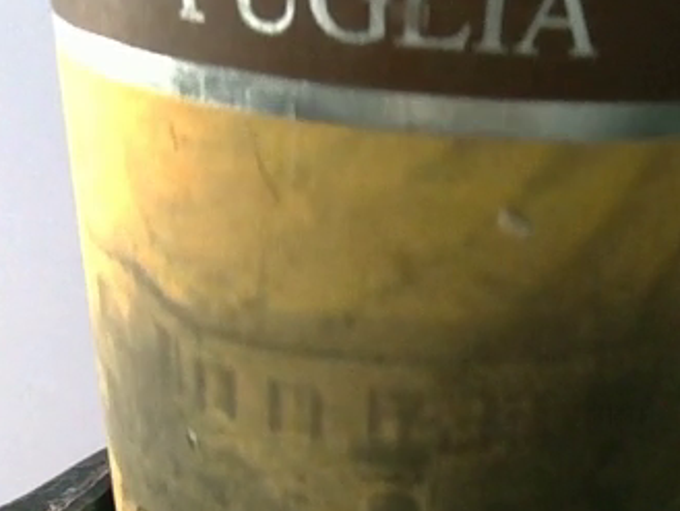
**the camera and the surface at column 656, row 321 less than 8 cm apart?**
yes

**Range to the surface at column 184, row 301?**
7.1 cm

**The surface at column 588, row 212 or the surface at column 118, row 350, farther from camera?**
the surface at column 118, row 350

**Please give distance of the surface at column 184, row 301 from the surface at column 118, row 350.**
1.4 cm

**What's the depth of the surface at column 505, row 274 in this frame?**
6.2 cm

